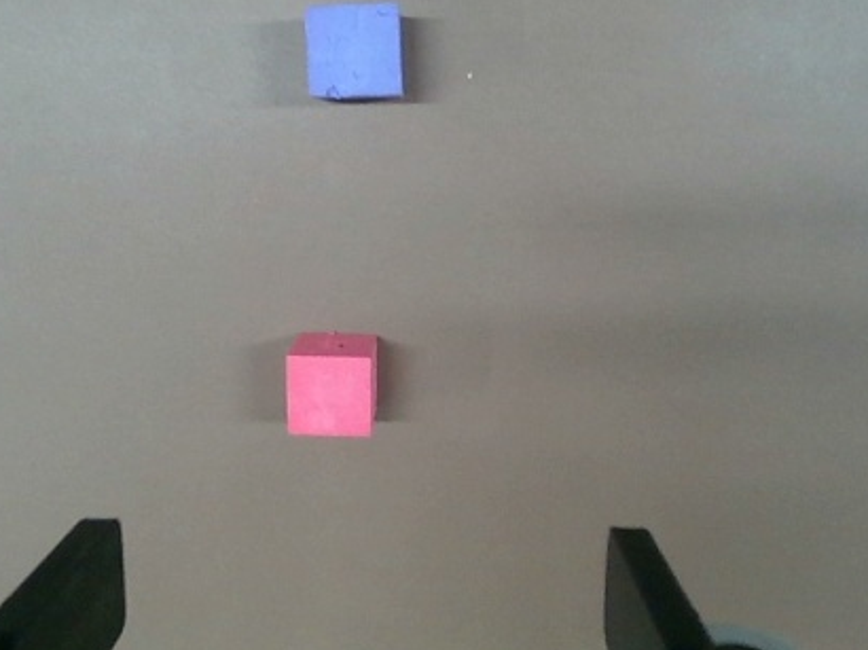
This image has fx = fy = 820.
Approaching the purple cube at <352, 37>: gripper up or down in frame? Up.
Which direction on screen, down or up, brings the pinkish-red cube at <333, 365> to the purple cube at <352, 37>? Up.
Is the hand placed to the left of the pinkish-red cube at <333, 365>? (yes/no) No.
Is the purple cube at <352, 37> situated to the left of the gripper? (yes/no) Yes.
